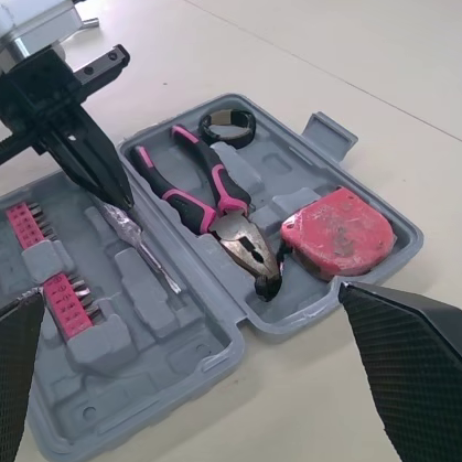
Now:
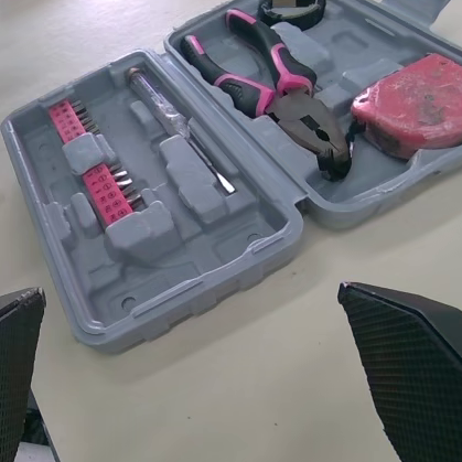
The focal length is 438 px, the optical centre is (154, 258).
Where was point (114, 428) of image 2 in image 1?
out of view
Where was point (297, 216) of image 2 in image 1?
[239, 337]
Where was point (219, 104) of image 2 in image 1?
[168, 219]
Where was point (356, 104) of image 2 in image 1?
[284, 229]
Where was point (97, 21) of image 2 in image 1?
hidden
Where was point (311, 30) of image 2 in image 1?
[244, 149]
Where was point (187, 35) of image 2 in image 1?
[137, 146]
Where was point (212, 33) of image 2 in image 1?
[158, 142]
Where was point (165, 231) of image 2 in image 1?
[124, 346]
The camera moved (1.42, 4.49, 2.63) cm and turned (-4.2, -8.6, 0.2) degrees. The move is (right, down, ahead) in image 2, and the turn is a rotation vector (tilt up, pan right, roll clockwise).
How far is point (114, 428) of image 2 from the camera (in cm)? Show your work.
Match in image 1: out of view, so can't triangulate
Estimated depth ≈ 18.8 cm
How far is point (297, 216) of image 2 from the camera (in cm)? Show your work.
Match in image 1: (239, 337)
Lens distortion: small
With the camera's turn undone = (239, 337) rotated by (4.2, 8.6, -0.2) degrees = (309, 306)
Shift in y = 306 − 216 = 90 px
Pixels from centre = 306 − 258 = 48 px
Depth = (focal length × move down − pixels from centre × move ahead) ÷ shift = (438 × 4.49 − 48 × 2.63) ÷ 90 = (1966.62 − 126.24) ÷ 90 = 1840.38 ÷ 90 = 20.4 cm
